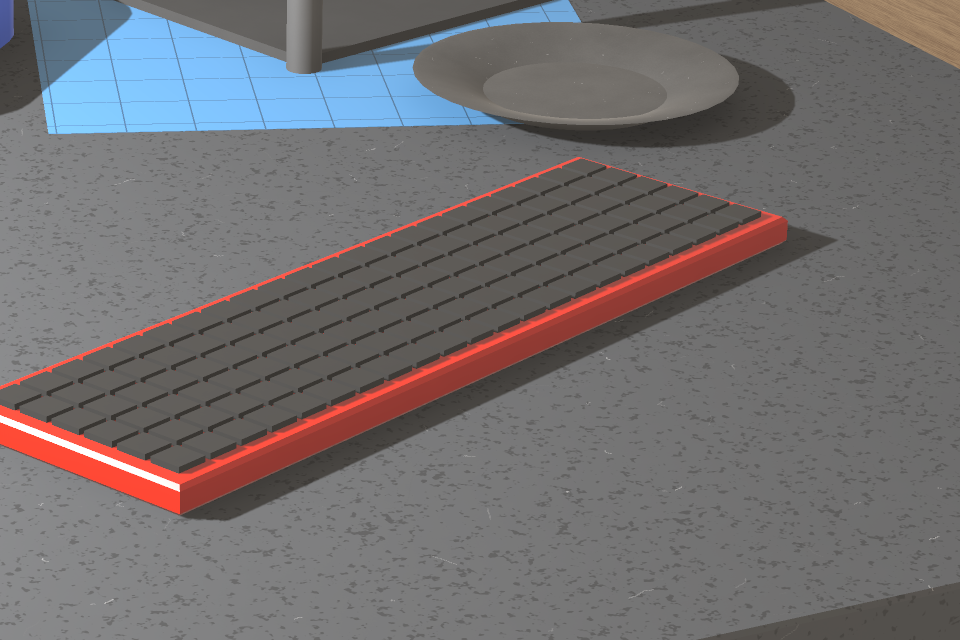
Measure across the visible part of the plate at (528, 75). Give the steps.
True span ≈ 17.5 cm
Edge pixels: (415, 75), (738, 75)
Span in the image = 738 - 415 = 323 px
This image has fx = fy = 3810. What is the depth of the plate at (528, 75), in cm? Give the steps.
Depth = focal length · true span / span in the image = 3810 · 17.5 / 323 = 206.4 cm
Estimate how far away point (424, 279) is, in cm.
176.2
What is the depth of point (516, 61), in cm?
210.1
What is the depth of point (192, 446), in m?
1.578
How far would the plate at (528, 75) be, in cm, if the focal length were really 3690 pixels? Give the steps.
Depth = focal length · true span / span in the image = 3690 · 17.5 / 323 = 199.9 cm
